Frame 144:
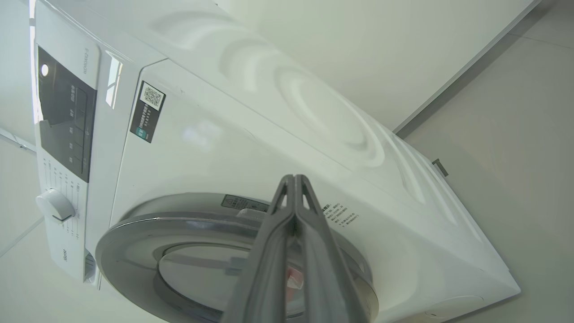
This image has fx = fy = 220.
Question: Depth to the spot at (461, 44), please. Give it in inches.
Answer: 25.4 in

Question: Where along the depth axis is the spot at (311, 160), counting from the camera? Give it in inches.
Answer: 9.3 in

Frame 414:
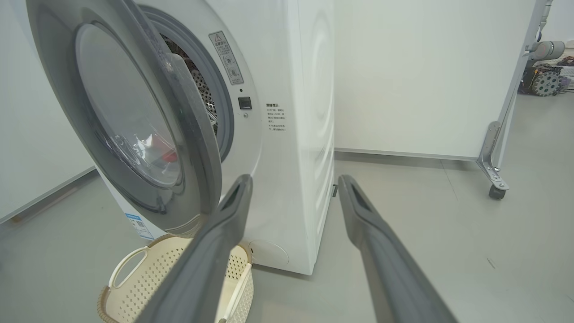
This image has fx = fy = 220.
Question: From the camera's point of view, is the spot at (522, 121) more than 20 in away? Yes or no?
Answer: yes

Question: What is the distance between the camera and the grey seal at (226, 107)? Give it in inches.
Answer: 15.1 in

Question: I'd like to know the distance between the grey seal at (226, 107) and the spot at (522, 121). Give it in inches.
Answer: 70.2 in

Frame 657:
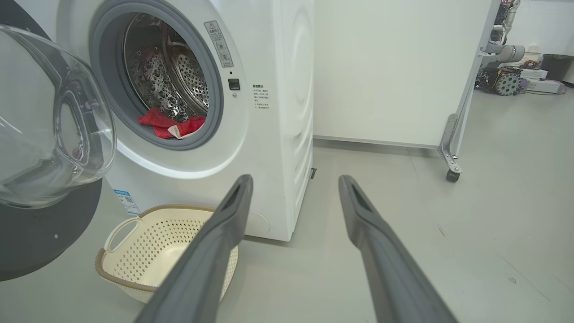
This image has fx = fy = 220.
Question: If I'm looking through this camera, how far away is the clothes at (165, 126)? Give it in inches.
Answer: 22.9 in

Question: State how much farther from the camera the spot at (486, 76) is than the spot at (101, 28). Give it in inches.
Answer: 60.9 in

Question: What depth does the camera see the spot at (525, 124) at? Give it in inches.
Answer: 52.6 in

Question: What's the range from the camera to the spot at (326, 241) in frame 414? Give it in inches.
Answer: 27.0 in

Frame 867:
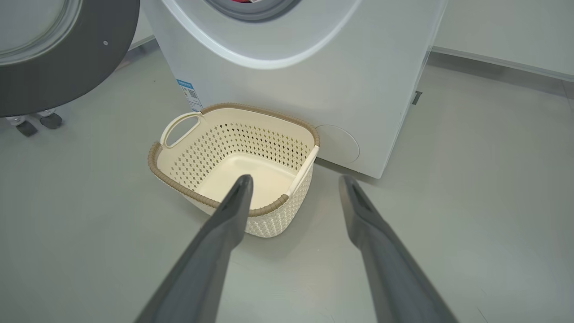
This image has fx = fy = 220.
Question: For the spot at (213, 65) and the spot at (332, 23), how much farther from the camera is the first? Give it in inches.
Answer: 6.2 in

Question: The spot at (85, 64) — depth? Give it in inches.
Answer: 14.9 in

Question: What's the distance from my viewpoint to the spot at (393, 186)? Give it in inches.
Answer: 19.7 in

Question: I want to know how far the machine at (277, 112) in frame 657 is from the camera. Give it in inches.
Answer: 16.7 in

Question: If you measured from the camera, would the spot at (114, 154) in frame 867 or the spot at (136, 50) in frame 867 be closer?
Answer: the spot at (114, 154) in frame 867

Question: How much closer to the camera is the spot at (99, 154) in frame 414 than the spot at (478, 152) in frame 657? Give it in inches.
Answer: 22.8 in

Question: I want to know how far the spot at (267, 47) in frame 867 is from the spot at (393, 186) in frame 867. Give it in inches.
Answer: 15.2 in

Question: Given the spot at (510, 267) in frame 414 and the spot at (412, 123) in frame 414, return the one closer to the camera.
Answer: the spot at (510, 267) in frame 414

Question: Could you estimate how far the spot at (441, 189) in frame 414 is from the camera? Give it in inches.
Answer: 33.0 in

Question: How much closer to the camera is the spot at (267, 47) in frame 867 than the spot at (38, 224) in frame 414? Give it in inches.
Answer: 18.6 in

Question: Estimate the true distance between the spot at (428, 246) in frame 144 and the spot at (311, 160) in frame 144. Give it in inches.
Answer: 8.2 in

